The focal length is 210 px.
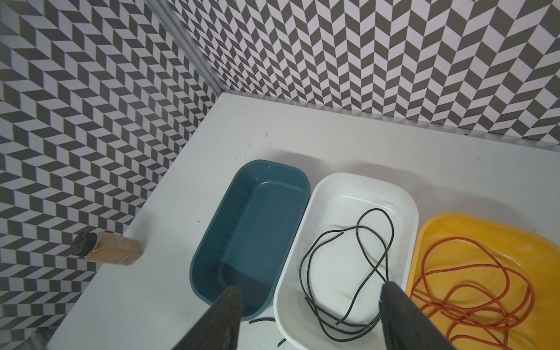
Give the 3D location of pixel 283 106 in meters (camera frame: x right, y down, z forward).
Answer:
(0.016, -0.177, 0.572)

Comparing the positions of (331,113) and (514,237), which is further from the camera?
(331,113)

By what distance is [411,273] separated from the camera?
0.250 metres

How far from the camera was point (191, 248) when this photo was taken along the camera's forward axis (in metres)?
0.471

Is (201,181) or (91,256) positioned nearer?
(91,256)

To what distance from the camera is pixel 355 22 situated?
340 mm

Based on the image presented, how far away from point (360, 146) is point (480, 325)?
1.068 ft

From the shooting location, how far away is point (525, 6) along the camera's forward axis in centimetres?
22.2

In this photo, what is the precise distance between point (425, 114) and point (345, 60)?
7.70 inches

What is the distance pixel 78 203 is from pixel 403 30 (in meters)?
0.742

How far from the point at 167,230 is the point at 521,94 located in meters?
0.734

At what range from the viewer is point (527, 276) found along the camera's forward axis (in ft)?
0.765

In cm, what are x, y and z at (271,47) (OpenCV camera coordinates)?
(-1.5, -27.3, 47.7)

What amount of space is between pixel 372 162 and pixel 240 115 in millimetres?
399

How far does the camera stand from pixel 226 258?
0.415 m

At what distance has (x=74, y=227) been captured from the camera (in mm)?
522

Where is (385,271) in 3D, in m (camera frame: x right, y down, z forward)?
(0.169, 0.144, 0.306)

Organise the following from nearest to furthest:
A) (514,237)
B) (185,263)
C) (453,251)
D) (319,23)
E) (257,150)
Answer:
1. (514,237)
2. (453,251)
3. (319,23)
4. (185,263)
5. (257,150)

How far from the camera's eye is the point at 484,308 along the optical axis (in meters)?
0.238

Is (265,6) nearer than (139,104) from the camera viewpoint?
Yes

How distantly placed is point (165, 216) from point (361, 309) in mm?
482

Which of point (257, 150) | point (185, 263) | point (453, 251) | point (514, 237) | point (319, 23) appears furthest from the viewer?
point (257, 150)

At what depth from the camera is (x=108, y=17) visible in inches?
19.03
